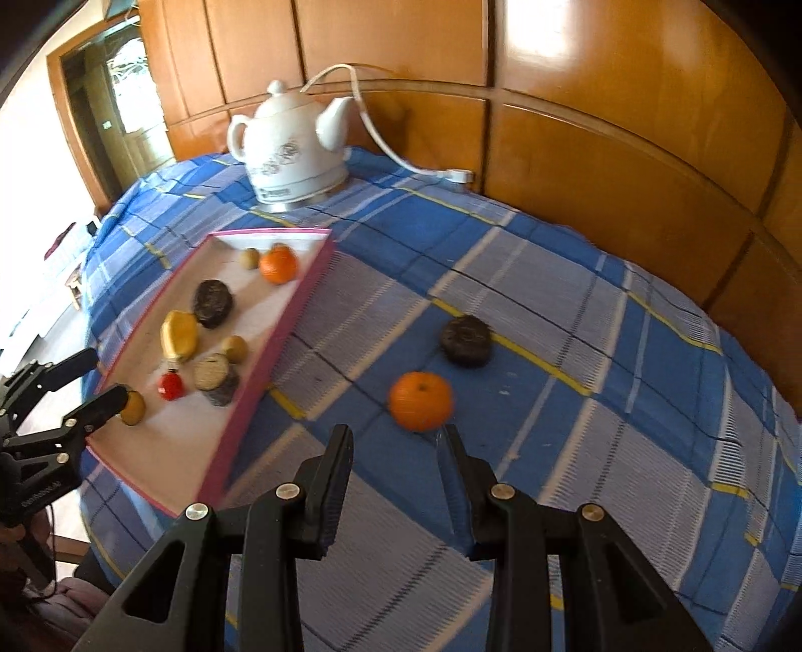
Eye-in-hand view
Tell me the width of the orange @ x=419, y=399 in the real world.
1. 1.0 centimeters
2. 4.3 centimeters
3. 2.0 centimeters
2
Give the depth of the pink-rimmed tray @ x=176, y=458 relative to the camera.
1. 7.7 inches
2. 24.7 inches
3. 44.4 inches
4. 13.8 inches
1
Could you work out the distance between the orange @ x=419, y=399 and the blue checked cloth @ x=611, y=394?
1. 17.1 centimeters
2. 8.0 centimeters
1
